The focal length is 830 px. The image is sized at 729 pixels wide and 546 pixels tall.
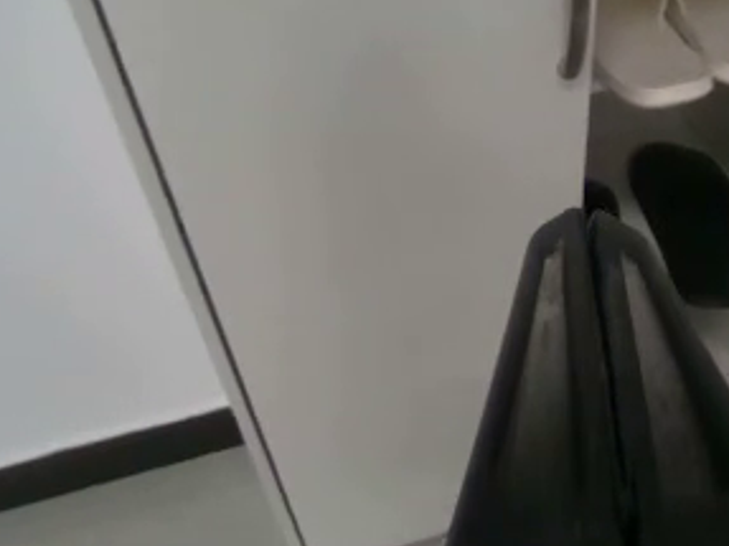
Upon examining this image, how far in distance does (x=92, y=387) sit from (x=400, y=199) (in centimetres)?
54.9

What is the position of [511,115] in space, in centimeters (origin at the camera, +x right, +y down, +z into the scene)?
(8.2, -8.7, 45.5)

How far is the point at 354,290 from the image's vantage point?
20.35 inches

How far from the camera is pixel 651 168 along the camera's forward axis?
0.752m

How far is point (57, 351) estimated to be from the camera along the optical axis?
0.872 m

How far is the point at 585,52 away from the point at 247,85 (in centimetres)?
17.6

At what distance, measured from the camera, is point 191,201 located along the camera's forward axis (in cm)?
44.4

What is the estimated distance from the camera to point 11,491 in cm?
98.0

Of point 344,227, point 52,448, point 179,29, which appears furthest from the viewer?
point 52,448

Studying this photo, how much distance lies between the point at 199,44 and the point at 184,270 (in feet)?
0.427

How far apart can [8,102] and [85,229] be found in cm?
13.2

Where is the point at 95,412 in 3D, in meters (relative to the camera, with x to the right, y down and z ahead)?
(-0.275, 0.146, 0.937)

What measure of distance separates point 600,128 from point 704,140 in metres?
0.104

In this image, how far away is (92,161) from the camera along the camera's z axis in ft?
2.419

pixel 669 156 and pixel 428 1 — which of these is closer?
pixel 428 1

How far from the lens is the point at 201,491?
978 millimetres

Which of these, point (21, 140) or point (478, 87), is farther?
point (21, 140)

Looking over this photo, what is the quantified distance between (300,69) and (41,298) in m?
0.504

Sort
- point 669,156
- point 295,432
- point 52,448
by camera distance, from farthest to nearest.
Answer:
point 52,448 > point 669,156 > point 295,432

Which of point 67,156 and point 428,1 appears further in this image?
point 67,156

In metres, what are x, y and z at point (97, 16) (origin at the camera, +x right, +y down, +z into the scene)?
(-0.107, -0.105, 0.367)

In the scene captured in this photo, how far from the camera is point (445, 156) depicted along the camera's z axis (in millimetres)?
463

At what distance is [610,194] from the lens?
695 millimetres
